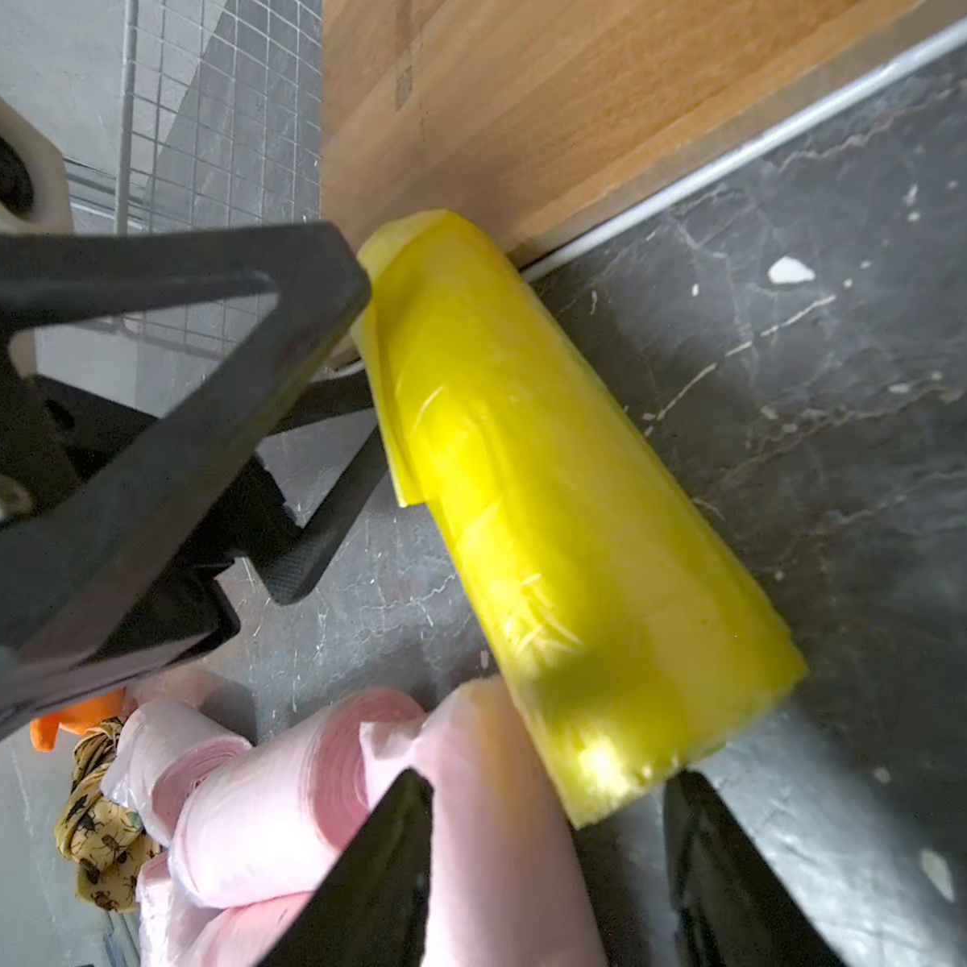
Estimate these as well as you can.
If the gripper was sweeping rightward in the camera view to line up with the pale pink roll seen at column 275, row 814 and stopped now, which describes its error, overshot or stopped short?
overshot
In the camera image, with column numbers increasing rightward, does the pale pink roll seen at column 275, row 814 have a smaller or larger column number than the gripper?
smaller
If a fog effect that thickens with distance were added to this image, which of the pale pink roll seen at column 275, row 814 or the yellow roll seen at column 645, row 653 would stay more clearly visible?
the yellow roll
